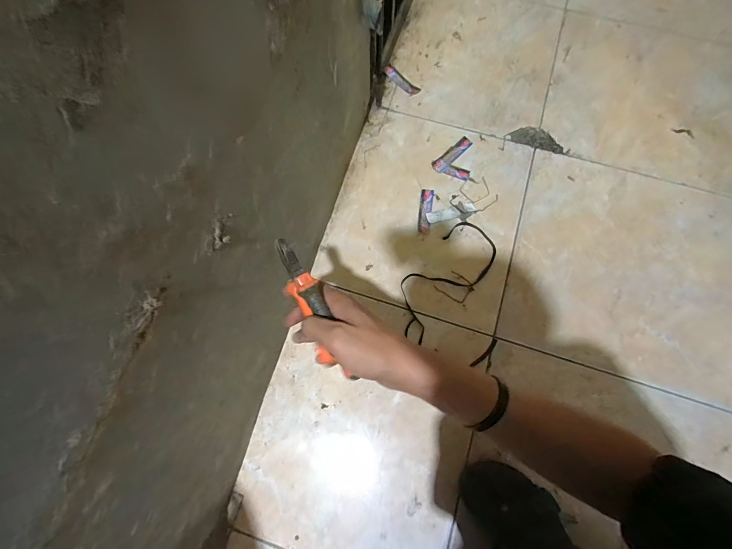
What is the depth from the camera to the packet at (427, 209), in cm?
64.5
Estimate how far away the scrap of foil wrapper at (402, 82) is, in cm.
73.4
